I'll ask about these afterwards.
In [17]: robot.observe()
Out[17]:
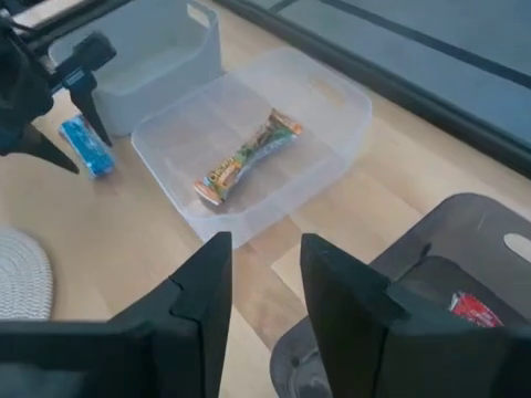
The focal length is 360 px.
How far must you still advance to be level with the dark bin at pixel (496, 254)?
14.1 centimeters
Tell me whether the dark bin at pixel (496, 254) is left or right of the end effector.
Right
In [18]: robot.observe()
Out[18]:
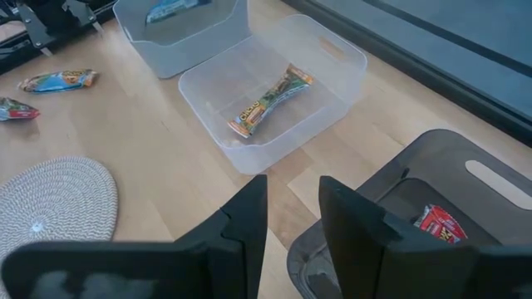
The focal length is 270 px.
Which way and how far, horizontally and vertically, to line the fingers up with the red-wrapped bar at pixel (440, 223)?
Right: 15.1 centimeters, then down: 9.6 centimeters
